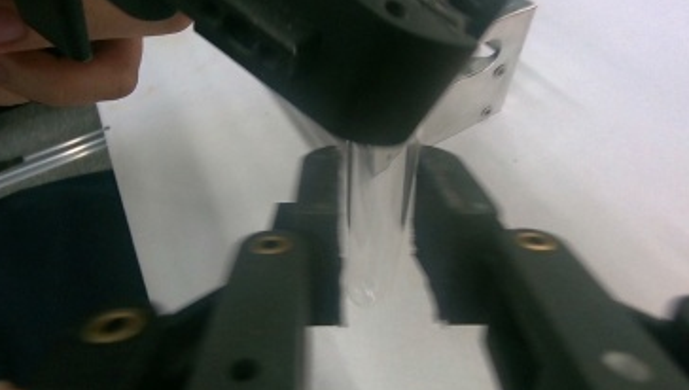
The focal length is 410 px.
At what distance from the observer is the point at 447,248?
77mm

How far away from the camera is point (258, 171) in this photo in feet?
0.818

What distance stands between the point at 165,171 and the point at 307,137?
90 millimetres

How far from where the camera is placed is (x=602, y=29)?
0.311 metres

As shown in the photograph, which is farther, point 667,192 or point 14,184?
point 14,184

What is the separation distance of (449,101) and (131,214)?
19.2 centimetres

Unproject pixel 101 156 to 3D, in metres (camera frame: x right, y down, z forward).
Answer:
(-0.680, -0.109, 1.149)

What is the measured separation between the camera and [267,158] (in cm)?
25.5

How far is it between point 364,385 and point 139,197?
0.167m

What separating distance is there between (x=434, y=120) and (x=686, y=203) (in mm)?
141

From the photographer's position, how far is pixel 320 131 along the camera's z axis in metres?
0.267

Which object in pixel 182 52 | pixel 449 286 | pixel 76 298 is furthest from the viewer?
pixel 182 52

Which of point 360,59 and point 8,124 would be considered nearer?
point 360,59

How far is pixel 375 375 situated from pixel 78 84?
0.508 ft

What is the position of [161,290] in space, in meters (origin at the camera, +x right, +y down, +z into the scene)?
(-0.092, 0.048, 0.209)

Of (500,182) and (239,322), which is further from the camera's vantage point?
(500,182)

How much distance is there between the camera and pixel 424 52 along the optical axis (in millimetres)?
53

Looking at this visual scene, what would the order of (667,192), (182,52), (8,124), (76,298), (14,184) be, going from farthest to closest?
(8,124)
(14,184)
(182,52)
(76,298)
(667,192)

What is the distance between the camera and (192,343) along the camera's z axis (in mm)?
65

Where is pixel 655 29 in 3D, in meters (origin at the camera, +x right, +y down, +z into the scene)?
(0.238, -0.127, 0.307)

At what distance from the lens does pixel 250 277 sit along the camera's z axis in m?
0.063

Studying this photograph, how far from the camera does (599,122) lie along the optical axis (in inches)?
10.05
